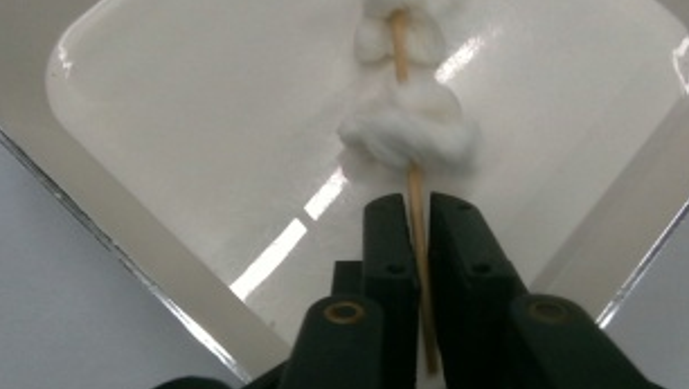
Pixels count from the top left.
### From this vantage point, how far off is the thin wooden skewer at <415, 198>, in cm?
The z-distance from the camera to the thin wooden skewer at <415, 198> is 10.0cm.

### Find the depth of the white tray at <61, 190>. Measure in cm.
The camera is separated from the white tray at <61, 190> by 10.0cm.

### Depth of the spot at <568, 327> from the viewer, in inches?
The estimated depth of the spot at <568, 327> from the camera is 2.4in.

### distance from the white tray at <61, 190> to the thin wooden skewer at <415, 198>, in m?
As the crow flies, the white tray at <61, 190> to the thin wooden skewer at <415, 198> is 0.071m.

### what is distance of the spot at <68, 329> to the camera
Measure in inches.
Measured from the camera, the spot at <68, 329> is 4.4in away.

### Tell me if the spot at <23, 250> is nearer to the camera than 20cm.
Yes

